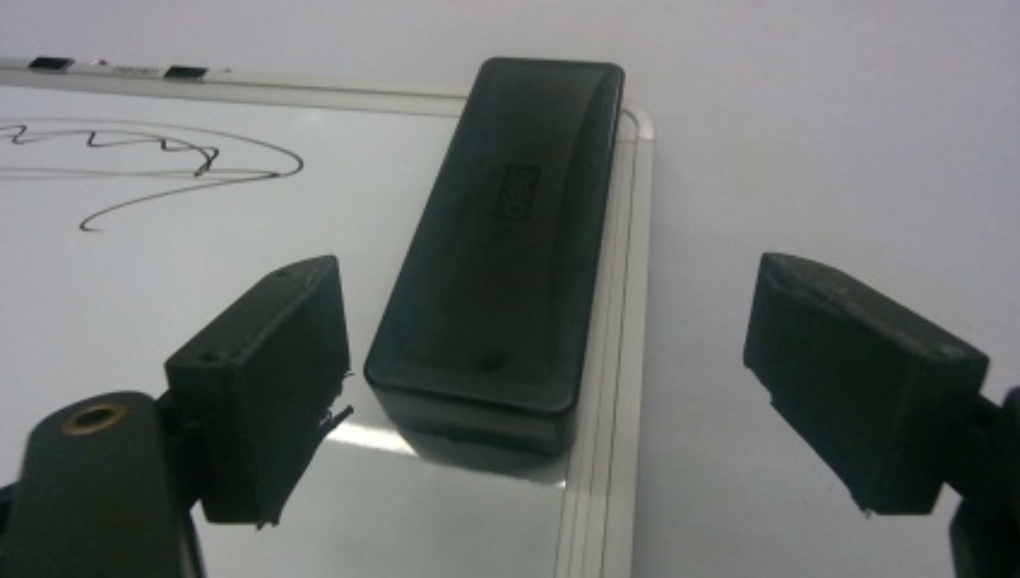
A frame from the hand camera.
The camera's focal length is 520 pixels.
If the black whiteboard eraser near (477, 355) stays put, which way does the scribble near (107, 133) go to reach it, right or left?
A. left B. right
B.
Moving the scribble toward the black whiteboard eraser: up or down, as seen in the picture?
A. down B. up
A.
Is the width of the black whiteboard eraser small enough for fingers that open to 0.09 m?
A. No B. Yes
B.
If the black whiteboard eraser were pushed to the scribble, would it move closer to the viewer or farther from the viewer?
A. closer B. farther
B.
